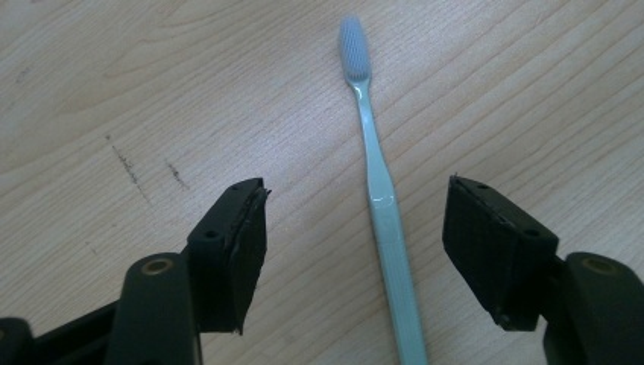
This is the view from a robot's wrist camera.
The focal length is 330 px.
What's the distance to the toothbrush located at (383, 221) from the camera position?
a. 0.072 m
b. 0.153 m
b.
How far back from the lens is point (55, 198)?
a. 0.085 m
b. 0.177 m
c. 0.766 m
d. 0.368 m
b.
What's the range from the camera to point (105, 186)?
a. 0.174 m
b. 0.379 m
a.
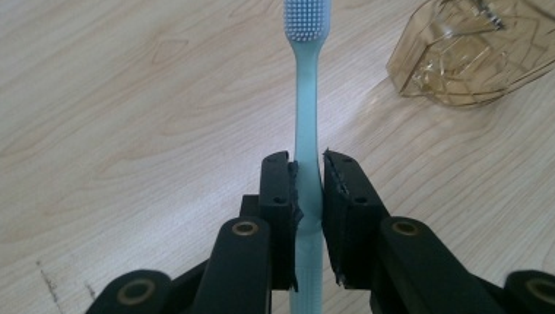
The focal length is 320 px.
What's the distance to the light blue toothbrush located at (308, 95) from the camera position?
a. 0.097 m
b. 0.029 m
c. 0.053 m
a.
How far back from the lens is point (472, 167)?
a. 0.468 m
b. 0.222 m
c. 0.989 m
b.
What's the range from the camera to point (164, 165)?
a. 0.121 m
b. 0.400 m
c. 0.220 m
c.
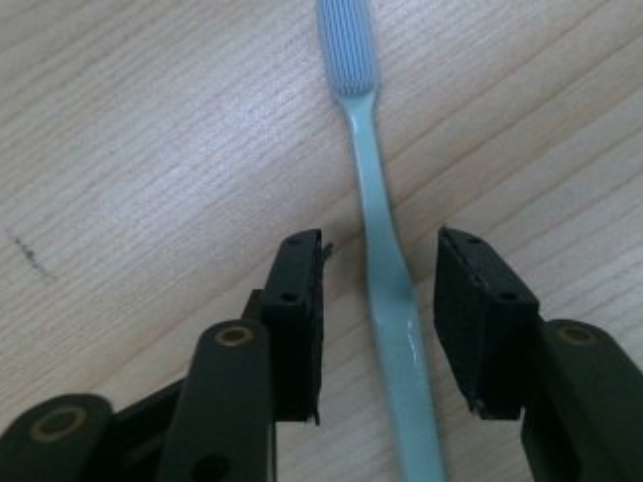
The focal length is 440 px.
What's the distance to the wooden table located at (111, 151) from the camera position?
a. 0.181 m
b. 0.119 m
b.
How far back from the lens is point (270, 368)?
a. 0.026 m
b. 0.064 m
c. 0.040 m
b.
What's the range from the camera to point (290, 177)?
a. 0.116 m
b. 0.180 m
a.
